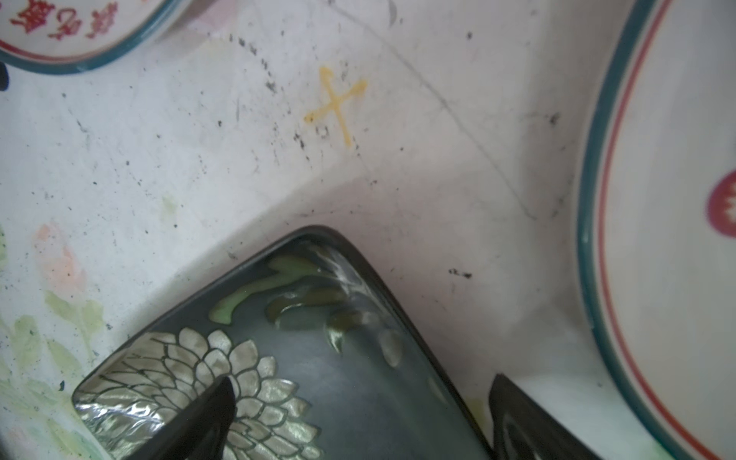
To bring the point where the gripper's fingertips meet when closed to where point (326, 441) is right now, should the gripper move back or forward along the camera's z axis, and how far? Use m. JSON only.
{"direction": "forward", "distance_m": 0.029}

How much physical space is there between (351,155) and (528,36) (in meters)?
0.062

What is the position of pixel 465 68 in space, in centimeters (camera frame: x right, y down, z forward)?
(3.3, -5.1, 8.1)

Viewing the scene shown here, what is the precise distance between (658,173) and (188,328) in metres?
0.187

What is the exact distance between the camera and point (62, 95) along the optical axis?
0.125 metres

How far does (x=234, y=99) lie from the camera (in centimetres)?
10.3

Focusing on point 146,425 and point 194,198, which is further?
point 146,425

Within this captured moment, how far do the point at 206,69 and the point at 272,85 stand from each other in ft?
0.098

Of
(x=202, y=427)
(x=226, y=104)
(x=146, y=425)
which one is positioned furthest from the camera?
(x=146, y=425)

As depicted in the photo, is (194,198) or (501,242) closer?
(501,242)

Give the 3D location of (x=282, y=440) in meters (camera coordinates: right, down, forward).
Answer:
(-0.039, 0.092, 0.129)

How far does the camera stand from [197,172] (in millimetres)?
116

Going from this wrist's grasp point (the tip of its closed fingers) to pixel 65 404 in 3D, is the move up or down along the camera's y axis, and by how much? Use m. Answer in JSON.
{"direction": "down", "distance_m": 0.067}

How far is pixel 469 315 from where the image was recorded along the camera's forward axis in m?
0.100

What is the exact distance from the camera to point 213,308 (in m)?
0.121

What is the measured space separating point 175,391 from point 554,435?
16.5 cm

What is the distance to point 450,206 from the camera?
9.2cm

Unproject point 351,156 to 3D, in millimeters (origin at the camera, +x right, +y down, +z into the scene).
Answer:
(-4, -30, 97)

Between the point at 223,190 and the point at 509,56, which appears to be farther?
the point at 223,190

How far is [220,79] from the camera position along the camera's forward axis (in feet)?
0.337

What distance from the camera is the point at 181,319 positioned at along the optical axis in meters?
0.126

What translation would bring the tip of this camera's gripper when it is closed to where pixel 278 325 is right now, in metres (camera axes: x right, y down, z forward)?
(-0.035, -0.016, 0.020)

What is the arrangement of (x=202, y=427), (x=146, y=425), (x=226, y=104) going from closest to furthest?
(x=202, y=427), (x=226, y=104), (x=146, y=425)

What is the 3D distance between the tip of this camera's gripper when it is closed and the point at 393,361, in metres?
0.019

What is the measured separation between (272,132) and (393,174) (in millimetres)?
51

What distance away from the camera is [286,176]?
106 millimetres
